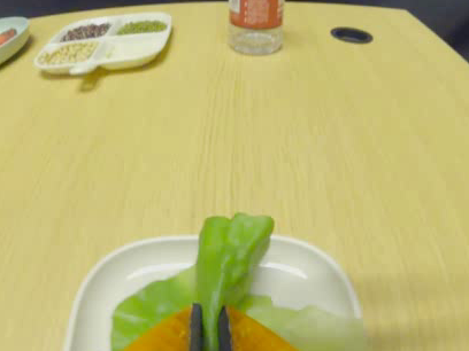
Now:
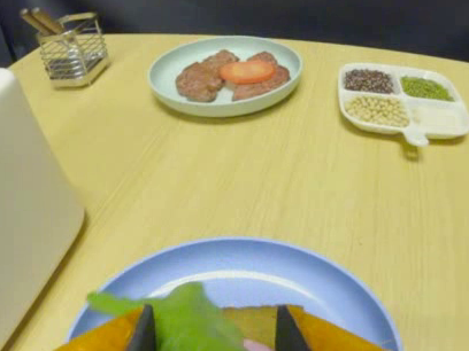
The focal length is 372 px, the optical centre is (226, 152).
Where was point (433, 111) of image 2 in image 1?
[131, 44]
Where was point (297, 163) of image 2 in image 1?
out of view
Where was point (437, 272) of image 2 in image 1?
[49, 186]
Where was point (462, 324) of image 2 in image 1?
[56, 237]
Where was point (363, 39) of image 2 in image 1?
[131, 4]
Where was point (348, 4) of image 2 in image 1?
out of view
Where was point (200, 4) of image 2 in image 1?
out of view
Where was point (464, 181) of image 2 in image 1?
[132, 101]
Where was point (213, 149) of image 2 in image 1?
out of view
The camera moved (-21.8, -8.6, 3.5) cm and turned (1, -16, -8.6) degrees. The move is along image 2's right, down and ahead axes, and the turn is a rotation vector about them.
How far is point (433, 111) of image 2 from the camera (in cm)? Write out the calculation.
Same point in image 1: (131, 44)
Lens distortion: too large to triangulate
Depth by eye ~ 38.4 cm
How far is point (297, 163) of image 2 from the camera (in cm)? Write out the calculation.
Same point in image 1: out of view, so can't triangulate
Depth by eye ~ 35.5 cm
